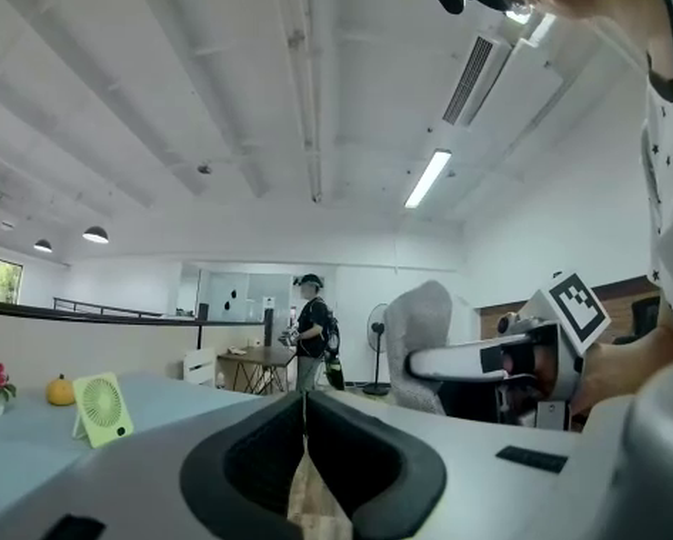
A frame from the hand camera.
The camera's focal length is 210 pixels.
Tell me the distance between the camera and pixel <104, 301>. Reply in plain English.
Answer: Pixel <104, 301> has a depth from the camera of 3.3 meters.
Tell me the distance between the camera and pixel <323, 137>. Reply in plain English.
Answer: Pixel <323, 137> has a depth from the camera of 2.6 meters.
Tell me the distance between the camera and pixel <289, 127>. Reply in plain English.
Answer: Pixel <289, 127> has a depth from the camera of 2.7 meters.
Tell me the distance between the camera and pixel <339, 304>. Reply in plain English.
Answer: Pixel <339, 304> has a depth from the camera of 3.9 meters.
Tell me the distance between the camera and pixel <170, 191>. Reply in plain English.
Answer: Pixel <170, 191> has a depth from the camera of 3.7 meters.
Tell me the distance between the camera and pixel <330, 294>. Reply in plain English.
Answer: Pixel <330, 294> has a depth from the camera of 4.1 meters.
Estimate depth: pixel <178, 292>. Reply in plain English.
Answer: The depth at pixel <178, 292> is 3.9 meters.
